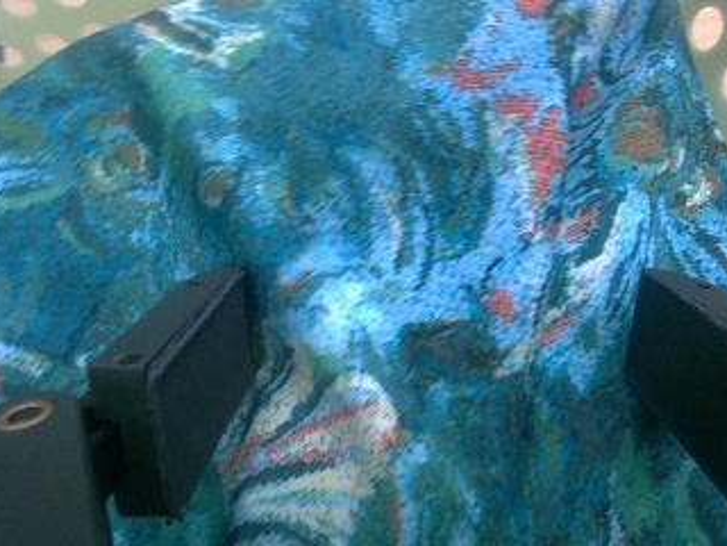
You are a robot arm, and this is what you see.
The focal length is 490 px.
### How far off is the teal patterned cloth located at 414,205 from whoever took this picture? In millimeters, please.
91

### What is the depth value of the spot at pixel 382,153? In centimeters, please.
9.3

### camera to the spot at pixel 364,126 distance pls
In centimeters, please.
9.5

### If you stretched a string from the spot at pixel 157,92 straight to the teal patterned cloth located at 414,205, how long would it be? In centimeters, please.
5.8

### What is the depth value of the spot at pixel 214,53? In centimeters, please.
10.3

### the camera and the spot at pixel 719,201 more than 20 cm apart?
no

